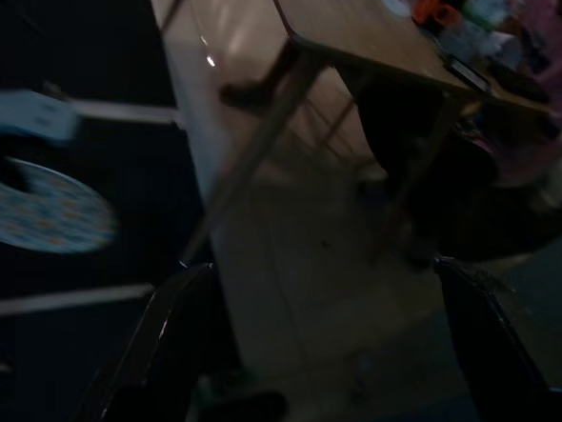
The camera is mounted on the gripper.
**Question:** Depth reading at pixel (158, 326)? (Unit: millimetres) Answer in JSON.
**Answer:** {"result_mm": 78}

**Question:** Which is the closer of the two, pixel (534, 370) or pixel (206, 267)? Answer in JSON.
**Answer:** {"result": "pixel (534, 370)"}

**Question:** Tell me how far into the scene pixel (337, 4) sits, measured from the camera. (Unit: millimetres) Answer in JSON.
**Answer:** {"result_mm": 761}

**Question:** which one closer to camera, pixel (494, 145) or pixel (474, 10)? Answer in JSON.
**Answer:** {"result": "pixel (474, 10)"}

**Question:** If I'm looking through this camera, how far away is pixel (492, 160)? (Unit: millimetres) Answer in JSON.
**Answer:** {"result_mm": 985}

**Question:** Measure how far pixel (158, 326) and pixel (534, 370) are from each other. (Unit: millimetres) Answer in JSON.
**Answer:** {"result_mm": 72}

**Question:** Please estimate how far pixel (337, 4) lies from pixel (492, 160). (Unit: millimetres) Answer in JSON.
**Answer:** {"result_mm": 572}

